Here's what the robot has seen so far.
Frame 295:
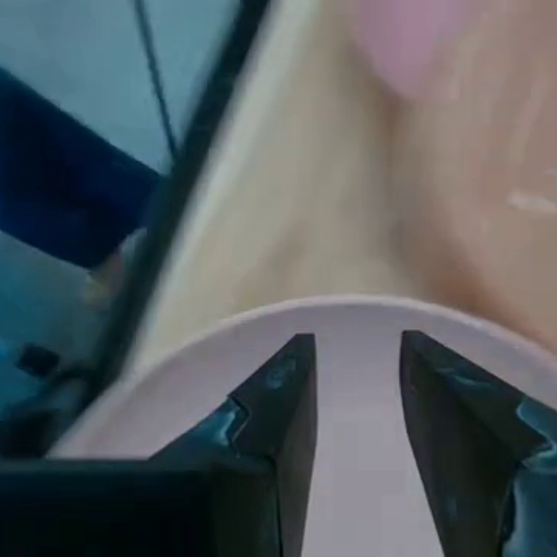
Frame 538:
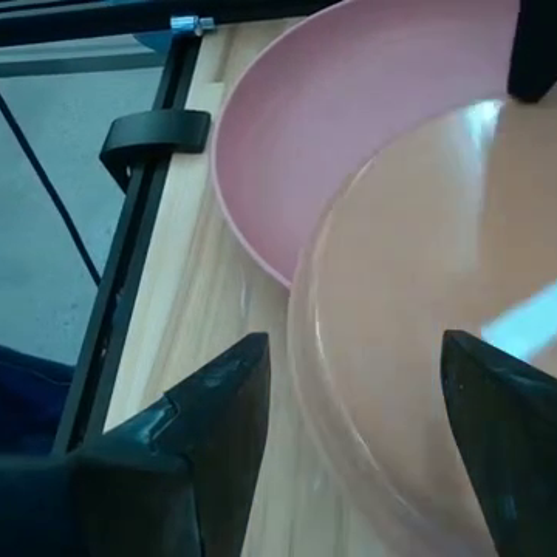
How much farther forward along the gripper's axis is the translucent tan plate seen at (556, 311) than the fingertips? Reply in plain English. Approximately 1.2 inches.
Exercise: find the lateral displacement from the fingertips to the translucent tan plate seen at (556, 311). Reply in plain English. It comes to 2.3 inches right.
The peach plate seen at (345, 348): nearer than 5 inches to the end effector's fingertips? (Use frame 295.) Yes.
